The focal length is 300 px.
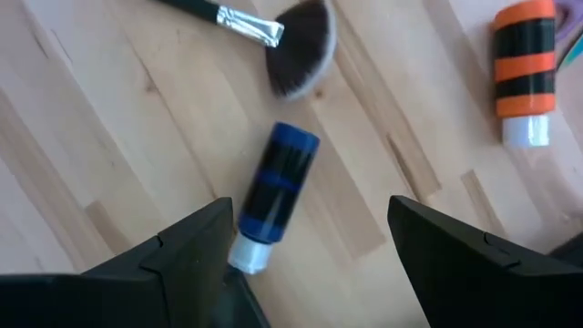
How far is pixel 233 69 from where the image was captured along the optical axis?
0.213 m

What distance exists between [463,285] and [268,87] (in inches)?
7.03

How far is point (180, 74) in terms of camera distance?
8.29 inches

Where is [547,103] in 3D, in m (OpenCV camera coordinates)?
(0.176, -0.040, 0.201)

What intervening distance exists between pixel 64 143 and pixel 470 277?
0.811 feet

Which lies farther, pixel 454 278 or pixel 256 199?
pixel 256 199

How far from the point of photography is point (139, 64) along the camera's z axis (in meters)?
0.208

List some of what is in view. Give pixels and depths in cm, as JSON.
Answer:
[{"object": "blue paint bottle", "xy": [275, 193], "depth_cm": 18.9}, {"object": "orange bottle", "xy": [524, 73], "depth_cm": 20.1}, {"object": "broad-headed brush", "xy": [296, 47], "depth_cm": 20.8}]

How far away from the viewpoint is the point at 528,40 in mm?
199

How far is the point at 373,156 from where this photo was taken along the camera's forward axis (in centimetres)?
22.6

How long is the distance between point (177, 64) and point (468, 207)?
9.73 inches

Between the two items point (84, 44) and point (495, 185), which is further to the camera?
point (495, 185)

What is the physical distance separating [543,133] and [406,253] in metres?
0.186

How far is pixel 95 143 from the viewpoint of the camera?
209mm

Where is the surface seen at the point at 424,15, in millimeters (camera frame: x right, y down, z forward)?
(102, -111, 223)

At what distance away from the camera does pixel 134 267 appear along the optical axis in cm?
6.0

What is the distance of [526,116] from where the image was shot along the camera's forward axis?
0.206 meters

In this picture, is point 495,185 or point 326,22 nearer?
point 326,22
